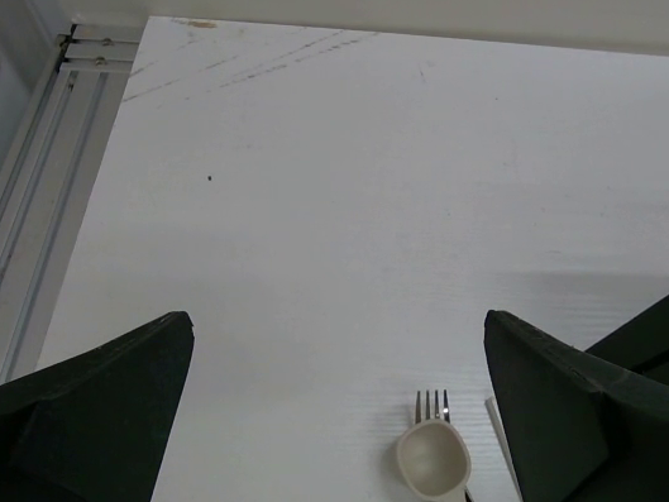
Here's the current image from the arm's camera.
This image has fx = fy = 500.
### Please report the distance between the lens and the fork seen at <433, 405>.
roughly 345 mm

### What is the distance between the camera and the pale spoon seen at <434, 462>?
roughly 320 mm

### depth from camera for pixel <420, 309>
roughly 382 mm

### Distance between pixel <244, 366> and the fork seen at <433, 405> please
roughly 137 mm

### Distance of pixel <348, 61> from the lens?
roughly 521 mm

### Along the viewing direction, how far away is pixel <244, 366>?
roughly 353 mm

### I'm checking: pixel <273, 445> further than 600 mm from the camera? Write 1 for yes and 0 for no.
0

